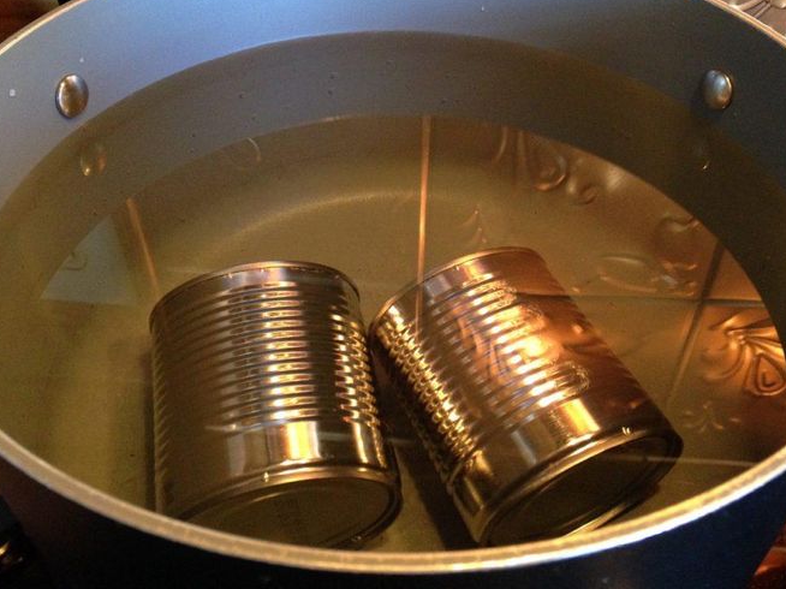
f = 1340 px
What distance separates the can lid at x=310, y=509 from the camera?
approx. 16.8 inches
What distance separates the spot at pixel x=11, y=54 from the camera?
approx. 19.0 inches
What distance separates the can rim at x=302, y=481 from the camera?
approx. 16.1 inches
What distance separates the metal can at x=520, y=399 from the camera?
approx. 16.6 inches
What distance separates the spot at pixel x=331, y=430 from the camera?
approx. 16.5 inches
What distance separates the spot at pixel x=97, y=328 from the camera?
approx. 20.4 inches
